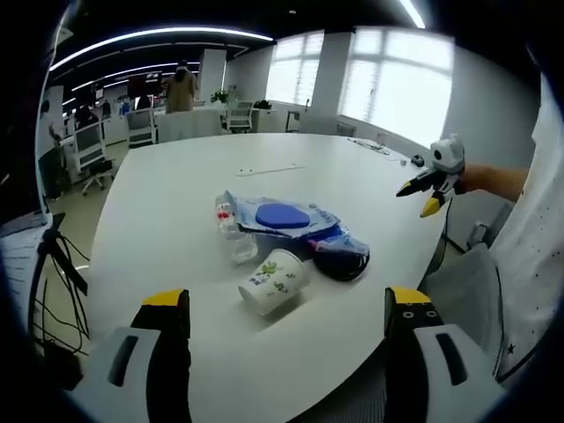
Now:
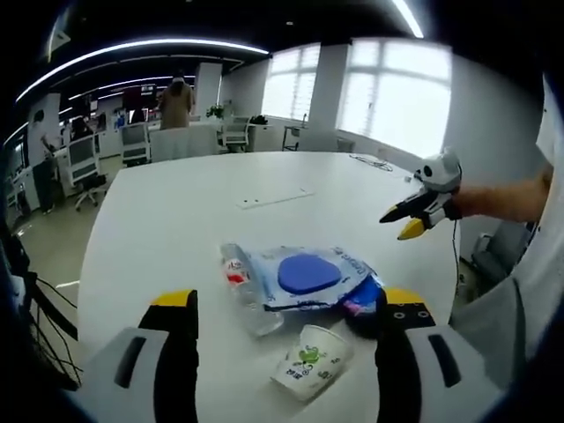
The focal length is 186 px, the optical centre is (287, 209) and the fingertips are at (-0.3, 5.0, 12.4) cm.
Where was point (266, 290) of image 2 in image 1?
[243, 220]
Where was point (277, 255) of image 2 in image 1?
[258, 202]
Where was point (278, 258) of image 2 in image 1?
[258, 204]
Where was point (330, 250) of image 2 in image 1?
[306, 205]
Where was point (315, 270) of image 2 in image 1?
[287, 214]
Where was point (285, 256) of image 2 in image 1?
[264, 203]
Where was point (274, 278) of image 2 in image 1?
[252, 214]
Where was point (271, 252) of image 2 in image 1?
[255, 200]
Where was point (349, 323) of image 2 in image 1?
[316, 262]
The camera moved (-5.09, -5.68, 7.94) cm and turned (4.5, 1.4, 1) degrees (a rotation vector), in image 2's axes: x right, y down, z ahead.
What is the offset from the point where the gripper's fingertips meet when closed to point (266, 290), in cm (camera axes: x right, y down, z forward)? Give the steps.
Match in image 1: (243, 220)
Lens distortion: too large to triangulate
Depth ≈ 20.4 cm
Right of the camera ≈ -2.4 cm
Down from the camera ≈ 9.6 cm
From the fingertips = (right, down, depth) - fingertips = (-2.4, 9.6, 20.4) - (-0.3, 5.0, 12.4) = (-2.1, 4.6, 8.0) cm
Between the fingers? no
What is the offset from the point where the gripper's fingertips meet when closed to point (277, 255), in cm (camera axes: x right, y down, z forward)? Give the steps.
Match in image 1: (258, 202)
Lens distortion: small
With the camera's turn undone = (258, 202) rotated by (-4.5, -1.4, -1) degrees = (253, 217)
Shift in y = 217 - 255 = -38 px
Pixels from centre = 217 - 209 = 8 px
Depth = (focal length · move down - pixels from centre · move ahead) / shift = (186 · (-5.68) - 8 · 7.94) / (-38) = (-1056.48 - 63.52) / (-38) = -1120 / (-38) = 29.5 cm
Right of the camera = (x - centre x) · depth / focal length = (277 - 287) · 29.5 / 186 = -1.6 cm
Down from the camera = (y - centre y) · depth / focal length = (255 - 209) · 29.5 / 186 = 7.3 cm
From the fingertips = (right, down, depth) - fingertips = (-1.6, 7.3, 29.5) - (-0.3, 5.0, 12.4) = (-1.3, 2.3, 17.1) cm
Between the fingers? no
